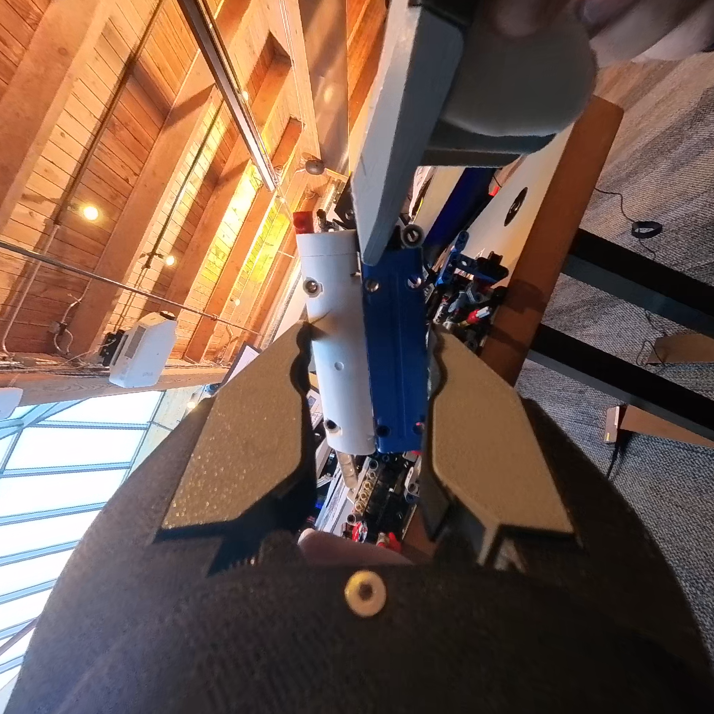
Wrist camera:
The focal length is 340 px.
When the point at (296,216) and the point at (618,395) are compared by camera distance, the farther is the point at (618,395).
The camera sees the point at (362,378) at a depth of 142 mm.
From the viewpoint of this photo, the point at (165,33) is 3121 mm away.
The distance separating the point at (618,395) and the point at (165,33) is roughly 4462 mm.
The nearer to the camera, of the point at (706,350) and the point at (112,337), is the point at (706,350).
